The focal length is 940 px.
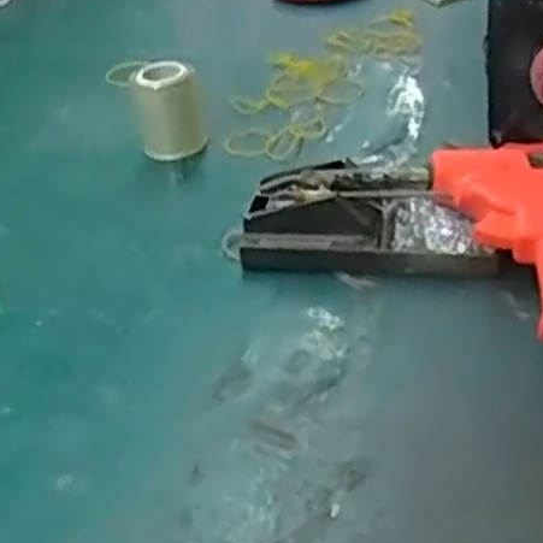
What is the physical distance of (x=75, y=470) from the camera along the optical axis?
47.8cm

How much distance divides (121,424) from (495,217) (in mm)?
242

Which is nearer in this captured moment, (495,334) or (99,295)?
(495,334)

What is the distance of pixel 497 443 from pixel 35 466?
22.8cm

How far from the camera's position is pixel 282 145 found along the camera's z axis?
0.723 m

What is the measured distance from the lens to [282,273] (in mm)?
591

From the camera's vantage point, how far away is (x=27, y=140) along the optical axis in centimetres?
78.4

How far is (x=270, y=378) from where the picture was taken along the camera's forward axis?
51.7 cm

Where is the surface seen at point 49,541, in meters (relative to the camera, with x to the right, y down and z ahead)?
(-0.100, 0.121, 0.445)

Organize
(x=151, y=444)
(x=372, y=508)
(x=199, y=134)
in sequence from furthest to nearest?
(x=199, y=134)
(x=151, y=444)
(x=372, y=508)

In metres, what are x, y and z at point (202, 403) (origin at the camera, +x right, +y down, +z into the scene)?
(-0.036, 0.069, 0.507)

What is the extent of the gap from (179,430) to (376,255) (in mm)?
162

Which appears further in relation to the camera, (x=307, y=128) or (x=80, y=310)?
(x=307, y=128)

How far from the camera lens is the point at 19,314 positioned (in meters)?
0.586

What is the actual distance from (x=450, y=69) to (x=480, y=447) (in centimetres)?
40.6

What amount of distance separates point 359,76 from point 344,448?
1.362 feet

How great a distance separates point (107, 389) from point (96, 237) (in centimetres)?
15.6

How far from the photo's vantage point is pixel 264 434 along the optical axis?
48.4 centimetres

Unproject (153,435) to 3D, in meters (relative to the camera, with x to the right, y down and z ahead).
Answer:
(-0.060, 0.082, 0.491)

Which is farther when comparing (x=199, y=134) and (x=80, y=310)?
(x=199, y=134)

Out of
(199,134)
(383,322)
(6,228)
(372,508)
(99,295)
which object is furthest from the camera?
(199,134)

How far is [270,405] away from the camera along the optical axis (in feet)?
1.642

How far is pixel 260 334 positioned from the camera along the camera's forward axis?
54.7cm
